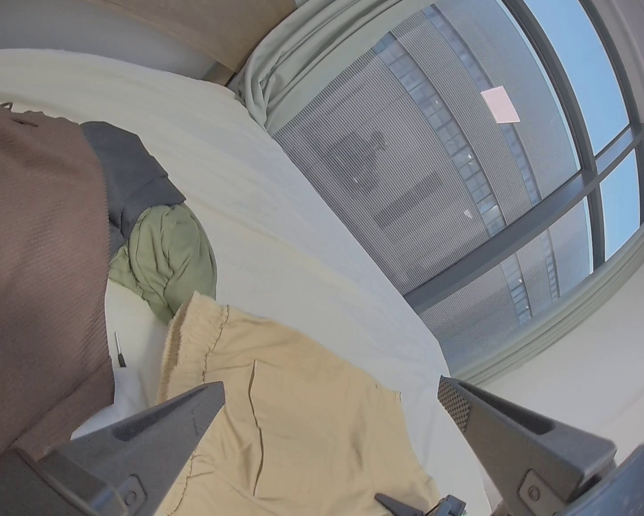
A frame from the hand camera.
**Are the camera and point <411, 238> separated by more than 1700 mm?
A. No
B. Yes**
A. No

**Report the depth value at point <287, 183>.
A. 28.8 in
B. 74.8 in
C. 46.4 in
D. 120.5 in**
A. 28.8 in

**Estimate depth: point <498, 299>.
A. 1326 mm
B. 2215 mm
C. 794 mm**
A. 1326 mm

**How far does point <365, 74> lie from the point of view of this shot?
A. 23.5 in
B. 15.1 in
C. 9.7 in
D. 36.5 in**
D. 36.5 in

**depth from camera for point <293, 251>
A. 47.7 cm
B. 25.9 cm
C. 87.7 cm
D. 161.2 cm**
A. 47.7 cm

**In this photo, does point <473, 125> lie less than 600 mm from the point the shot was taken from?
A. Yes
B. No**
B. No

